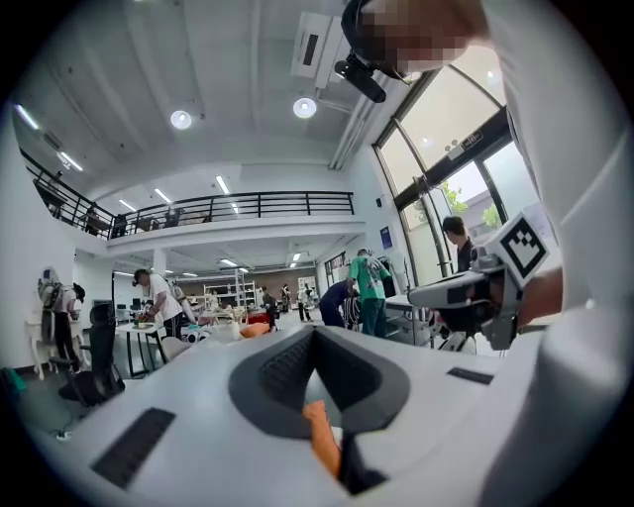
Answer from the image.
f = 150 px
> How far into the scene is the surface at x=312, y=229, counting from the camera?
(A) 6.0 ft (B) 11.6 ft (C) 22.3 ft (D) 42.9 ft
B
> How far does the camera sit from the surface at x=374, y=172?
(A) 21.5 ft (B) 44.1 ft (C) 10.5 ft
C
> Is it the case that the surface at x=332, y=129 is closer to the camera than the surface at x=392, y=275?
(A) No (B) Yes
A
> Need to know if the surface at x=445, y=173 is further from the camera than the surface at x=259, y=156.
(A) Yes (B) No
B
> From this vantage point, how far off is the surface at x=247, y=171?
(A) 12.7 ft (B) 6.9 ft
A
